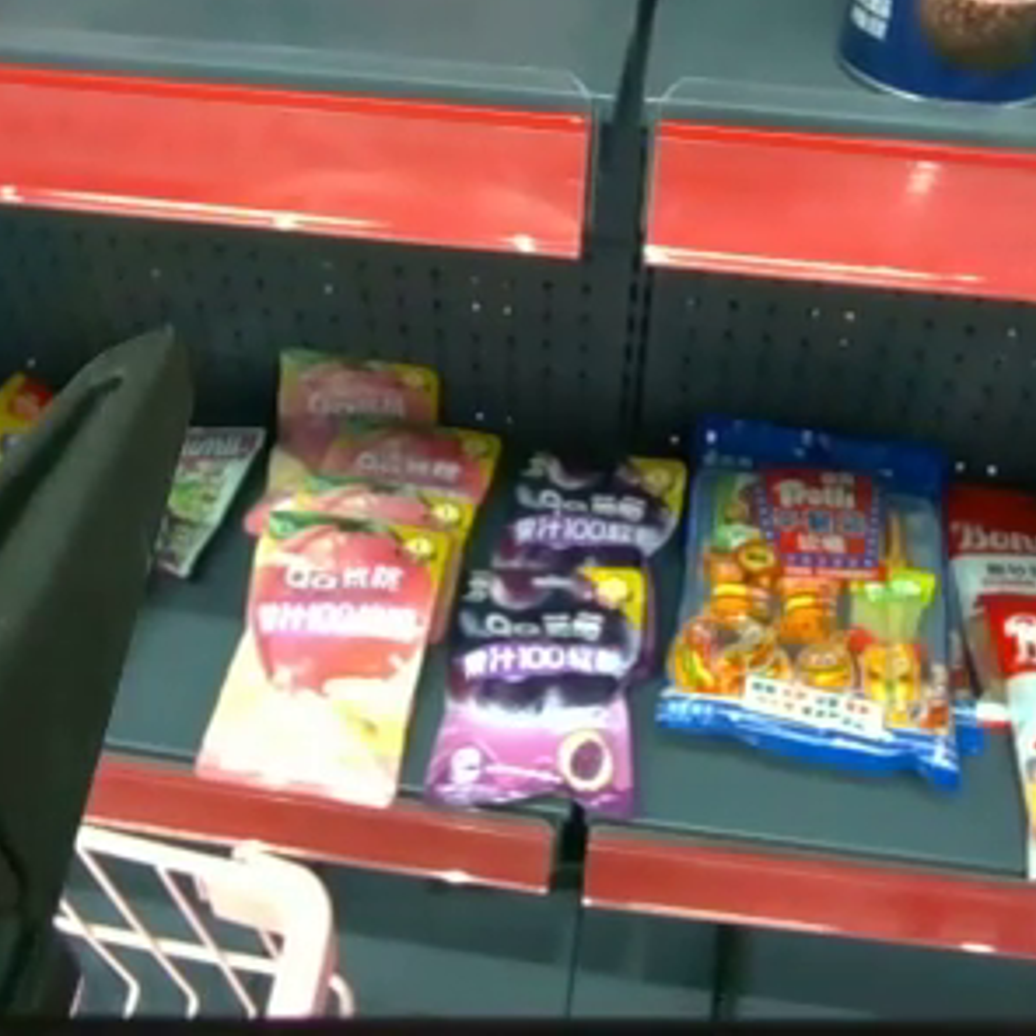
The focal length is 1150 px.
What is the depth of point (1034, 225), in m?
0.315
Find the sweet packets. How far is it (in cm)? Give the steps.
Pixel: (558, 635)
Opposite edges: (457, 612), (650, 644)
Span in pixels = sqrt((650 - 457)^2 + (644 - 612)^2) = 196 px
Real span ≈ 11.4 cm
Distance from the camera = focal length * real span / span in pixels = 1150 * 11.4 / 196 = 66.9 cm
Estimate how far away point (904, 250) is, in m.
0.320
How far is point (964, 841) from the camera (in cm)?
59.2
